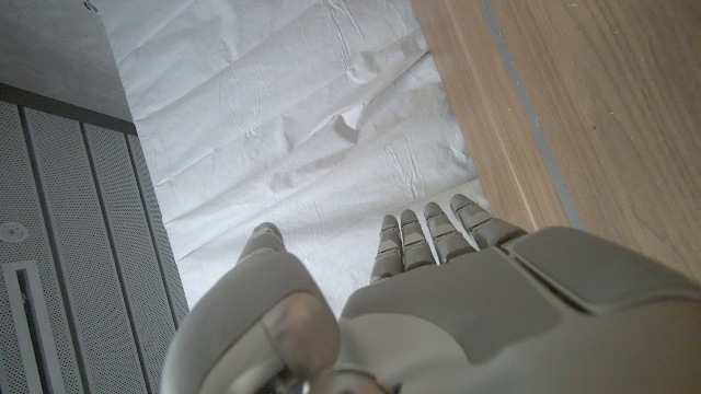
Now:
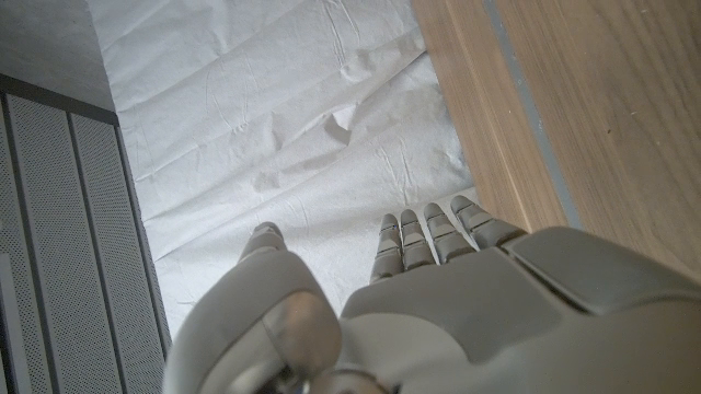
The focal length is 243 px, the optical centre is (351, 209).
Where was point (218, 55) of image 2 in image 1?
[229, 62]
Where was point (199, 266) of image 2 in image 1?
[220, 263]
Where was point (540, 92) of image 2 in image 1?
[536, 93]
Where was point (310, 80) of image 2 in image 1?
[318, 83]
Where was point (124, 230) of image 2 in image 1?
[139, 233]
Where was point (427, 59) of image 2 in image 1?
[430, 59]
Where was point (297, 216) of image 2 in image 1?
[310, 213]
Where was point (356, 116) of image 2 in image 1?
[363, 116]
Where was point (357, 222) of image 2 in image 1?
[368, 216]
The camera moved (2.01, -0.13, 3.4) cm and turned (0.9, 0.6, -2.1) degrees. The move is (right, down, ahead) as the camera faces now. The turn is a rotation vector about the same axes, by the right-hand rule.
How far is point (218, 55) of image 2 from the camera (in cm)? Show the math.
Same point in image 1: (229, 62)
Lens distortion: small, but non-square pixels can throw off triangulation
Estimated depth ≈ 65.8 cm
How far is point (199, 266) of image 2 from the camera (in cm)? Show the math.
Same point in image 1: (220, 263)
Lens distortion: small
Without the rotation = (220, 263) rotated by (-0.9, -0.6, 2.1) degrees = (214, 262)
Disparity in x = 214 - 199 = 15 px
Pixels from centre = 214 - 351 = -137 px
Depth = (focal length · move right - pixels from centre · move ahead) / disparity = (243 · 2.01 - (-137) · 3.4) / 15 = (488.43 - (-465.8)) / 15 = 954.23 / 15 = 63.6 cm
